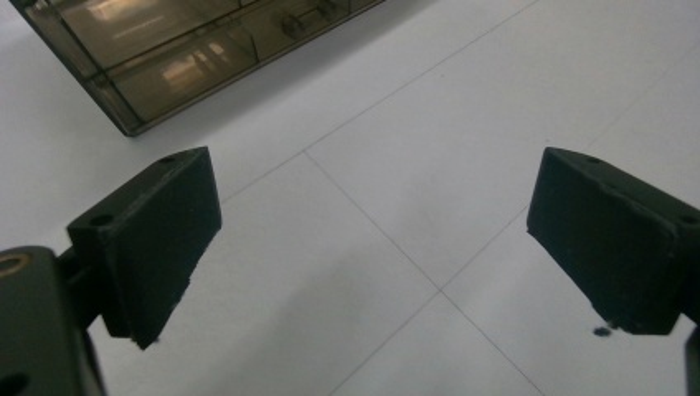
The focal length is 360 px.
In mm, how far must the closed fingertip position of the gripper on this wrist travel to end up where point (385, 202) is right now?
59

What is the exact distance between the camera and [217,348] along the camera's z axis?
133mm

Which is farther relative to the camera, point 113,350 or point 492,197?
point 492,197

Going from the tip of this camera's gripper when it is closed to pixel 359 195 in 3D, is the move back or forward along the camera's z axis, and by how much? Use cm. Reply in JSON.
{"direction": "forward", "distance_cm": 6.0}

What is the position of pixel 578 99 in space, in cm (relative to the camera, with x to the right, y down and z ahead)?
(12.7, -5.5, 19.8)

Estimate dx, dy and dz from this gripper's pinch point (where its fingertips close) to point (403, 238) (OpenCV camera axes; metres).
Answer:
(0.019, 0.022, 0.049)

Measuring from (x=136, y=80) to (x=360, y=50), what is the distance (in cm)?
12.4

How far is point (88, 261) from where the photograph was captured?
0.061 metres

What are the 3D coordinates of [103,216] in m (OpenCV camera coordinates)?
(-0.044, 0.003, 0.063)

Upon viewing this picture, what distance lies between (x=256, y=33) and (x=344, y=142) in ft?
0.252

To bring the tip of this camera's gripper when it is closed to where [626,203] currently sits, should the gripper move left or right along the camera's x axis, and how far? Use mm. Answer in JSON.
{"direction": "right", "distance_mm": 47}

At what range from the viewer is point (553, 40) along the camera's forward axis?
223mm

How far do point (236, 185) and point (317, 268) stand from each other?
5.7 cm

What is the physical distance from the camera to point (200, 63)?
0.596 ft

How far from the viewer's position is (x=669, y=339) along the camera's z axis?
0.137 meters

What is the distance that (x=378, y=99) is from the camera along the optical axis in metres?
0.198

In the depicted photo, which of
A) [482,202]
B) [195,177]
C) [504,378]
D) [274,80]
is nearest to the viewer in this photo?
[195,177]

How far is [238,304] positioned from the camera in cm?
14.1

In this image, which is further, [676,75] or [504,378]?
[676,75]

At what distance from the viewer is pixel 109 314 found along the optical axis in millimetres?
64

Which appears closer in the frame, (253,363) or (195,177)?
(195,177)

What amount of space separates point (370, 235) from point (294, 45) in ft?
0.419

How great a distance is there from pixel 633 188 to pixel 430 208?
0.096 metres

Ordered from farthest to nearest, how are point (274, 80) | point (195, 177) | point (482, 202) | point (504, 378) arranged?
1. point (274, 80)
2. point (482, 202)
3. point (504, 378)
4. point (195, 177)

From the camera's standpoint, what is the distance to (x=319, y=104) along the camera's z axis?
7.72 inches

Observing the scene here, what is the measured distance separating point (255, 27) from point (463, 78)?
0.389 feet

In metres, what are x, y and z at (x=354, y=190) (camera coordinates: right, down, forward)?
(0.002, -0.004, 0.169)
